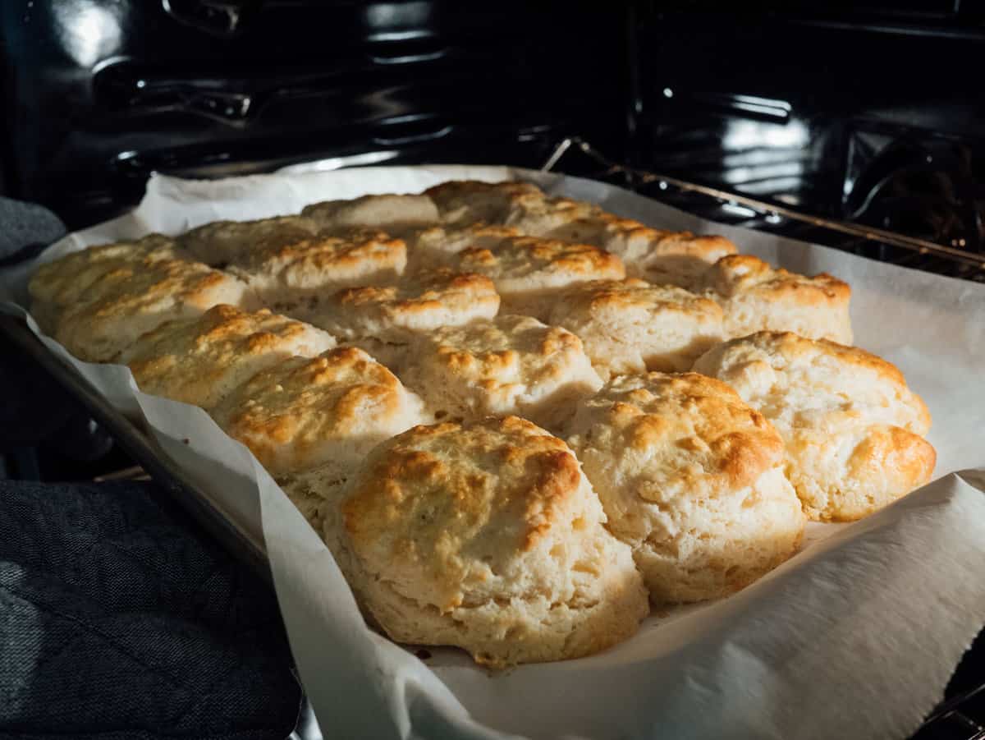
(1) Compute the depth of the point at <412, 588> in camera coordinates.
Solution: Seen from the camera, the point at <412, 588> lies at a depth of 355 mm.
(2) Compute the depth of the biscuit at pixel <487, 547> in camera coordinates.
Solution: Seen from the camera, the biscuit at pixel <487, 547> lies at a depth of 354 mm.
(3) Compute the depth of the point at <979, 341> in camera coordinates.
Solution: Seen from the camera, the point at <979, 341> lies at a depth of 474 mm.
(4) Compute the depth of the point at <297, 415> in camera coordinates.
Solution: Seen from the camera, the point at <297, 415> lies at a depth of 408 mm.
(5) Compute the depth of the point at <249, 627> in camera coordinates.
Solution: Seen from the camera, the point at <249, 627> lies at a depth of 386 mm.
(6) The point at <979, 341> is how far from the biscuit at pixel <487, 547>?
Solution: A straight line from the biscuit at pixel <487, 547> to the point at <979, 341> would be 196 mm long.
